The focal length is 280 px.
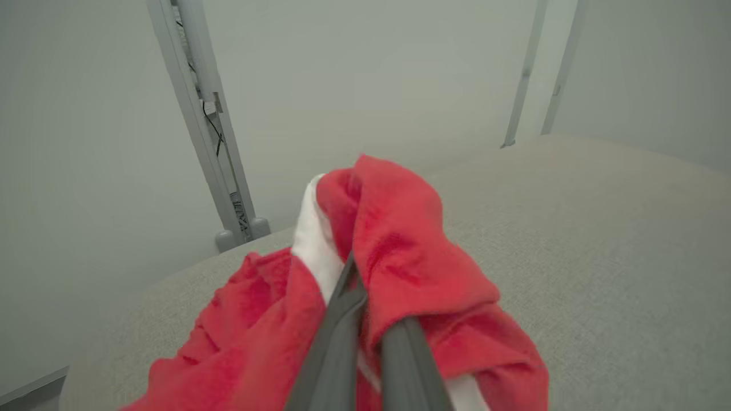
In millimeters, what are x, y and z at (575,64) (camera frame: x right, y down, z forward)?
(619, -483, 797)

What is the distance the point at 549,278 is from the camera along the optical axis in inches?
9.13

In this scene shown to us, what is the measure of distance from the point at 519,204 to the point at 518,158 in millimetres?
154

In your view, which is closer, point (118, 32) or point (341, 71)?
point (118, 32)

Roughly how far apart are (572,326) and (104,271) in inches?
27.02

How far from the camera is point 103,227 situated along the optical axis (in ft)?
1.519

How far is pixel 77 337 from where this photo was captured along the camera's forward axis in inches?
19.94

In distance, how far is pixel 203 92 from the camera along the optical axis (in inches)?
18.52

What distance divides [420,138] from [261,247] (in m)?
0.642

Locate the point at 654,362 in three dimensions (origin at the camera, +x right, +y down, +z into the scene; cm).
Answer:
(18.5, 8.6, 17.0)

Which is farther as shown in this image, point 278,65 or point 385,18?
point 385,18

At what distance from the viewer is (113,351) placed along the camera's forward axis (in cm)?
22.4

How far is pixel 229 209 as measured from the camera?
587mm

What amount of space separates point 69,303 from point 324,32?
2.252 ft

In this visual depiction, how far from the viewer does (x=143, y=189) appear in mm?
477

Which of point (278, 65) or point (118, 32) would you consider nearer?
point (118, 32)

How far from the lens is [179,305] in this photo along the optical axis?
251 millimetres

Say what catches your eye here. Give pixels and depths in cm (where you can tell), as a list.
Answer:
- seat (599, 240): 26.6 cm
- clothing (400, 240)
